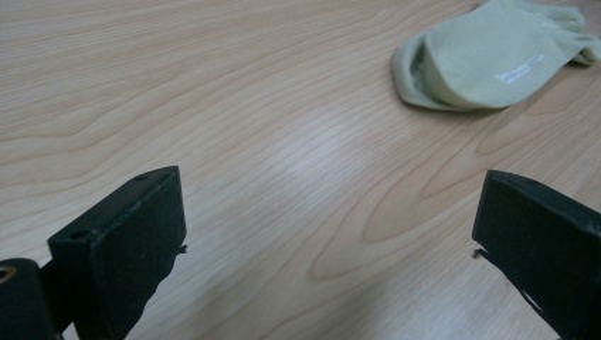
<question>The surface at (488,118) is further than the surface at (360,221) by how much? Reply in plain English.</question>
<answer>From the camera, the surface at (488,118) is more distant than the surface at (360,221) by 5.0 cm.</answer>
<question>The surface at (598,101) is further than the surface at (520,196) by how much? Reply in plain English.</question>
<answer>From the camera, the surface at (598,101) is more distant than the surface at (520,196) by 13.3 cm.</answer>
<question>The surface at (64,89) is further than the surface at (228,247) by how much? Reply in plain English.</question>
<answer>From the camera, the surface at (64,89) is more distant than the surface at (228,247) by 3.4 cm.</answer>
<question>Camera distance of the surface at (418,101)? Reply in plain English.</question>
<answer>Along the camera's viewing axis, the surface at (418,101) is 17.8 cm out.</answer>
<question>Could you work out the distance between the surface at (598,101) and the surface at (488,118)? Reply in plain English.</question>
<answer>The vector from the surface at (598,101) to the surface at (488,118) has a length of 9.2 cm.</answer>
